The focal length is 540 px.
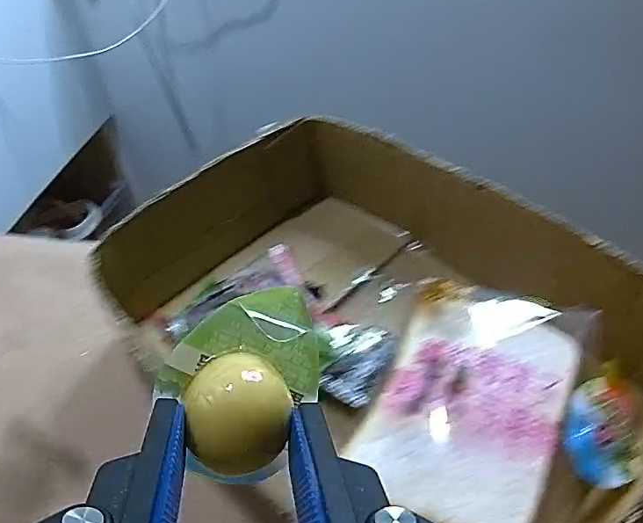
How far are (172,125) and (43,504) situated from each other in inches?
25.59

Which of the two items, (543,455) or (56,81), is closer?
(543,455)

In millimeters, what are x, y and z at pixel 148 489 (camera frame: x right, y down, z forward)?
(-29, 39, 83)

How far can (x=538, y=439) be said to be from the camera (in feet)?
0.623

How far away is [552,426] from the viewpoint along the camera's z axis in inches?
7.59

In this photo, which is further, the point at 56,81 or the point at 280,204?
the point at 56,81

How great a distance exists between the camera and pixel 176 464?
0.309 feet

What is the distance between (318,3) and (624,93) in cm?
38.3

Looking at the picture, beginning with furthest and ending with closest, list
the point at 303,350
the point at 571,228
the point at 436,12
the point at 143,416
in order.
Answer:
1. the point at 436,12
2. the point at 143,416
3. the point at 571,228
4. the point at 303,350

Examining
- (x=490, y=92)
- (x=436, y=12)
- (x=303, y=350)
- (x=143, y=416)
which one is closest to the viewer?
(x=303, y=350)

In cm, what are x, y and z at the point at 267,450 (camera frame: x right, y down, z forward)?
(-1.1, 4.1, 11.3)

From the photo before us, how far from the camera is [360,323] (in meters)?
0.286

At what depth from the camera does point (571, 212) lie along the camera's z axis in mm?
695

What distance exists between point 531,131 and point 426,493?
0.561m

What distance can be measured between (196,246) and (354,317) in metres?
0.101

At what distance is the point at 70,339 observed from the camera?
0.985 feet

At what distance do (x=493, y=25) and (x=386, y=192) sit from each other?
0.367m

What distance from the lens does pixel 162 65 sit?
2.322ft

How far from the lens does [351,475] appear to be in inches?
3.79

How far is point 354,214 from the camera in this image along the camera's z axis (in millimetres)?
343

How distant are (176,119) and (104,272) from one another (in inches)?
21.99

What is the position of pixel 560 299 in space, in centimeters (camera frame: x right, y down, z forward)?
(12.2, 1.8, 25.6)

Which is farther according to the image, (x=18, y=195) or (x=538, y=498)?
(x=18, y=195)
